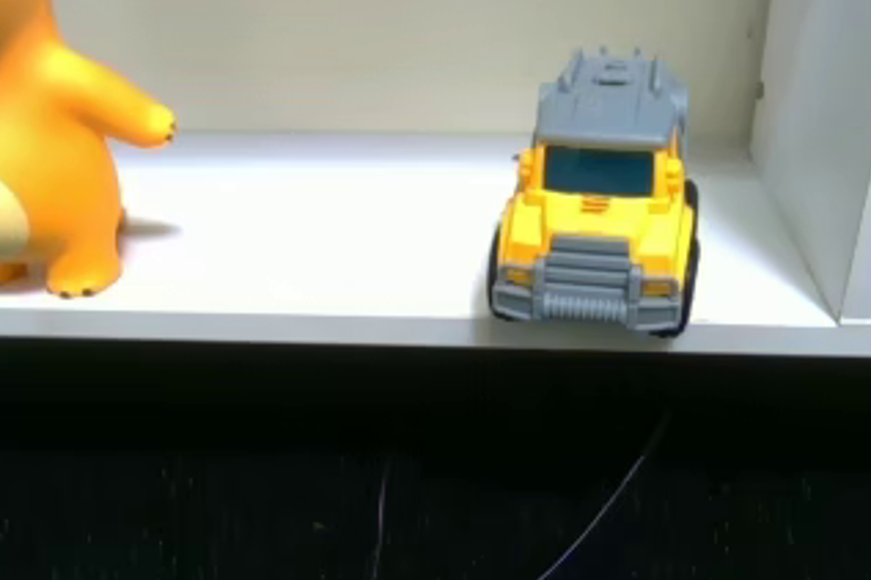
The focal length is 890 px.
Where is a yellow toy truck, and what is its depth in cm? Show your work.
Position in the image: (597, 235)
Edges: (520, 180), (695, 200)
Size in pixels = √((695 - 520)² + (200 - 180)²) = 176 px
Physical size ≈ 5.3 cm
Depth = focal length × physical size / size in pixels = 890 × 5.3 / 176 = 26.8 cm
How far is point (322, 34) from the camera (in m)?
0.434
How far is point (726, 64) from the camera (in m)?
0.427
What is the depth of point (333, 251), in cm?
33.8
